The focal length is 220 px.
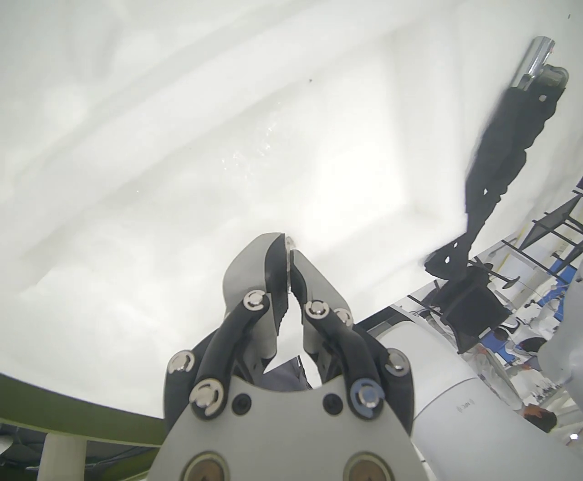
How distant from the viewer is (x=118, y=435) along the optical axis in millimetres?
354

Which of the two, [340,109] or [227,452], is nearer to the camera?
[227,452]

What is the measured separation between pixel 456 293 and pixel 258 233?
201.7 cm

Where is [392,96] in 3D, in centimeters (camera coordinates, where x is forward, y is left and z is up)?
(15.4, -7.8, 11.1)

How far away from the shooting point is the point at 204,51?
0.331ft

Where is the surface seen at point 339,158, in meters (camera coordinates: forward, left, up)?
(0.162, -0.040, 0.067)

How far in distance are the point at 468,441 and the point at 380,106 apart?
0.619 meters

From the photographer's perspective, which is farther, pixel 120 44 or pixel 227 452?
pixel 120 44

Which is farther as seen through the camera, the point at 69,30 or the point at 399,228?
the point at 399,228

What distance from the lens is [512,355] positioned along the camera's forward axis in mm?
3062

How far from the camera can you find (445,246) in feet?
0.997

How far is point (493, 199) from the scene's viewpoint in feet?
0.812

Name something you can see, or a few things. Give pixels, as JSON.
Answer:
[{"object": "key", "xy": [288, 269]}]

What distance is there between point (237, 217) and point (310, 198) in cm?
5.8

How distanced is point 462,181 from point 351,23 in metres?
0.218

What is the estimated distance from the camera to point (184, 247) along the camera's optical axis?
0.148m

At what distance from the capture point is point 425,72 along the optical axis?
0.151 metres

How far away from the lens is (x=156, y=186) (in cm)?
12.3
